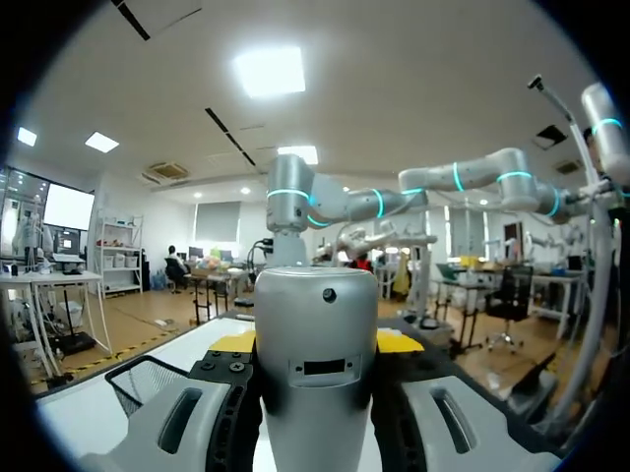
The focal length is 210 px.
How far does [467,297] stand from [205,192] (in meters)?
5.337

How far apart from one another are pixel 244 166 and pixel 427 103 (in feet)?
10.606

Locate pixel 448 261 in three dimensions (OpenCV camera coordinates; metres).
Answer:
(3.102, 0.438, 4.350)

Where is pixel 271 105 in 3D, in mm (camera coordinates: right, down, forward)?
(-552, -1562, 1953)

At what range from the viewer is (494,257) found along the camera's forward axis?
3.592m

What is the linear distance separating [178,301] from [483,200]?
7.021 meters

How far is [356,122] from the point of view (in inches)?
90.22

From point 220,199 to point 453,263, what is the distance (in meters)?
5.936

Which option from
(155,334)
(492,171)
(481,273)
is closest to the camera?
(492,171)

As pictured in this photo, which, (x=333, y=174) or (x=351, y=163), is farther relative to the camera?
(x=333, y=174)

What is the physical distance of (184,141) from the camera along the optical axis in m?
2.361

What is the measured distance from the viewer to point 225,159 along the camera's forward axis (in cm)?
320.9

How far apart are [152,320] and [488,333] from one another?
451.5 cm

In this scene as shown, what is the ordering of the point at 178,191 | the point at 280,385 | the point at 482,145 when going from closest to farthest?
the point at 280,385 → the point at 482,145 → the point at 178,191

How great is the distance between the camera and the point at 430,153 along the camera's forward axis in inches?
111.11

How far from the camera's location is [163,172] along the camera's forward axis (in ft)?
10.632

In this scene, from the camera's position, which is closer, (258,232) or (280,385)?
(280,385)

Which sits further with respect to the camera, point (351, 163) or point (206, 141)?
point (351, 163)

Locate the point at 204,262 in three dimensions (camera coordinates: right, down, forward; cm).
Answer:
(-127.3, 21.1, 204.5)

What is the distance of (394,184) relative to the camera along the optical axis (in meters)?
4.071

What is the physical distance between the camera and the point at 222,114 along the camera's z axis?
1968mm

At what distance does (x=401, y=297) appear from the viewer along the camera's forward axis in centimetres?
426.4

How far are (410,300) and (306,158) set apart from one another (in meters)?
2.708
